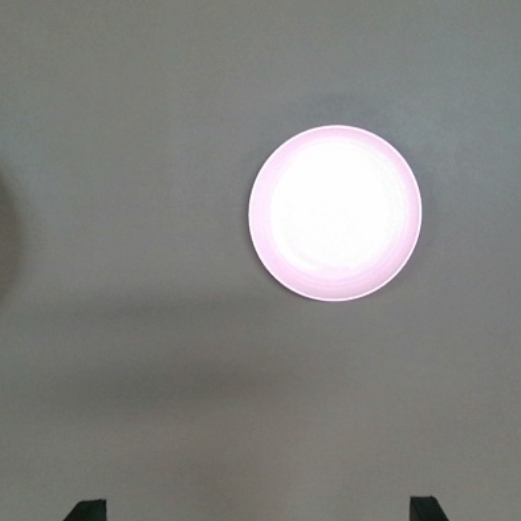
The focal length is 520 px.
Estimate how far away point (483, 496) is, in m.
0.682
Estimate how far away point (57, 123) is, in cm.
58.6
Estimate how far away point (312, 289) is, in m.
0.607
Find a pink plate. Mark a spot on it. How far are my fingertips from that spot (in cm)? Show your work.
Where the fingertips would meet: at (259, 507), depth ≈ 16.4 cm
Pink plate: at (336, 208), depth ≈ 59.6 cm
Ahead = object depth − fingertip depth = 59.6 − 16.4 = 43.2 cm
Right of the fingertips ≈ 6.0 cm
Down from the fingertips ≈ -18.9 cm
Distance = √(ahead² + right² + down²) = √(43.2² + 6.0² + (-18.9)²) = 47.5 cm
